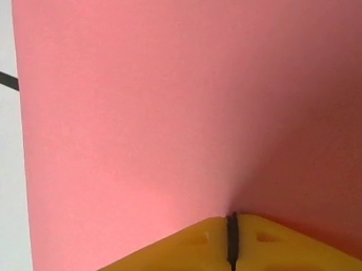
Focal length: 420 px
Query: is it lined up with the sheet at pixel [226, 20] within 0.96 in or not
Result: no
